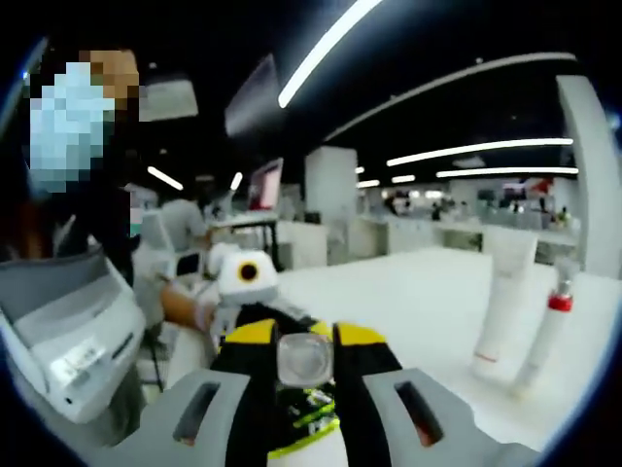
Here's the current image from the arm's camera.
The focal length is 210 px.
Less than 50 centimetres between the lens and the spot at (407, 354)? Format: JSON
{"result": true}
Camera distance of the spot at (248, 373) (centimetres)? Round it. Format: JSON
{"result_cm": 6}
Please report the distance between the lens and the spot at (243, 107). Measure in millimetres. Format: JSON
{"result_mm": 865}
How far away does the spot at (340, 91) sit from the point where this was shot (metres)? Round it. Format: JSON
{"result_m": 2.72}
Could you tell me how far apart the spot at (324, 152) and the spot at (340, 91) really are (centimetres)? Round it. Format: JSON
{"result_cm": 208}
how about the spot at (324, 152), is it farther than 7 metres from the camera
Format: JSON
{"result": false}
